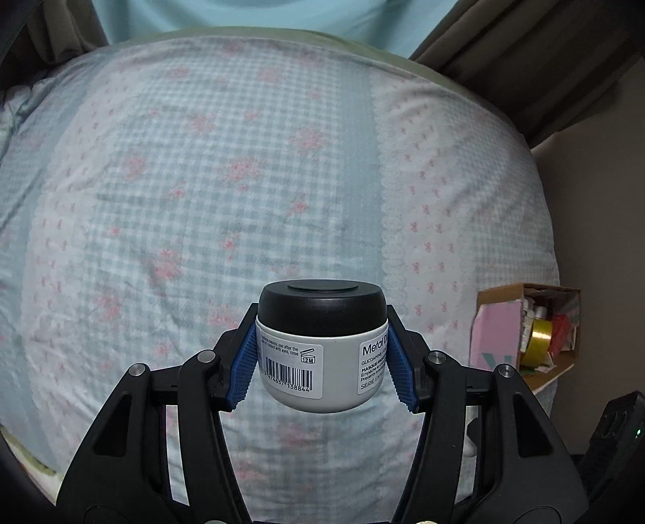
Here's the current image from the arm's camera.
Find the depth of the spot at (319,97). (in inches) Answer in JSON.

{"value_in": 14.4}

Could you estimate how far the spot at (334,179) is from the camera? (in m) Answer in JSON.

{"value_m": 0.335}

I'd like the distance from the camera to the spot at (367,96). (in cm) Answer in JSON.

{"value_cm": 39.0}

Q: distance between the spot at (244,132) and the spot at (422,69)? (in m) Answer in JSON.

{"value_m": 0.484}

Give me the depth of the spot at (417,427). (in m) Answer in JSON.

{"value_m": 0.281}

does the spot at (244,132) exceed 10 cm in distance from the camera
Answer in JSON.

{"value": true}

